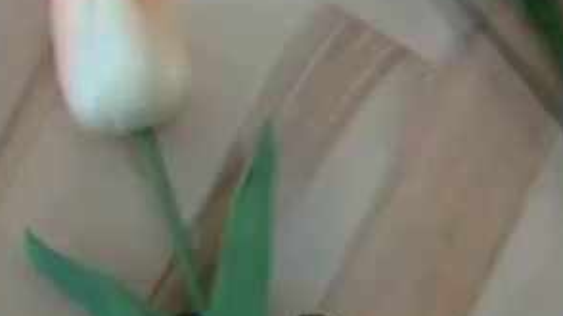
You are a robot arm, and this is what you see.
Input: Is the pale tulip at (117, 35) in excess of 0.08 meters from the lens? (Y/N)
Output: Y
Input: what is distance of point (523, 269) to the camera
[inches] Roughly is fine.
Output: 8
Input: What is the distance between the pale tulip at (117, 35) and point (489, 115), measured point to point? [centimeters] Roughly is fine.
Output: 11
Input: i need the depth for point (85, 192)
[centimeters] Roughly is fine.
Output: 16
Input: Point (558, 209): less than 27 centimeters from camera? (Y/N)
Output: Y
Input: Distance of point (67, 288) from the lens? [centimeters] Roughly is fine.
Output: 16
